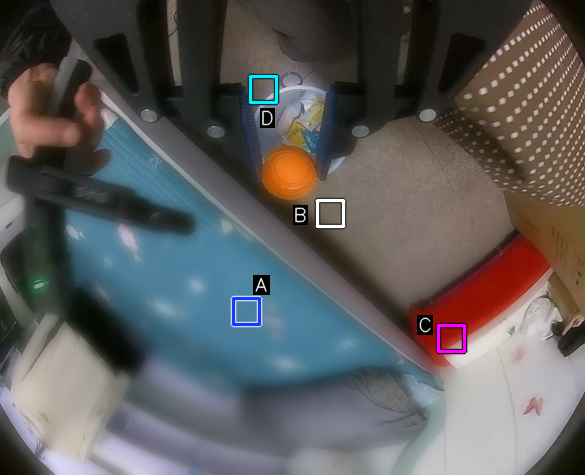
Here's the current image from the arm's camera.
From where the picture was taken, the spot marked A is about 619mm away.
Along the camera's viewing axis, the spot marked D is 689mm out.
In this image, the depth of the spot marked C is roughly 754mm.
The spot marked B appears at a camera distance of 896mm.
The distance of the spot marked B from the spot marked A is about 502mm.
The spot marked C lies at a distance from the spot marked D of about 1312mm.
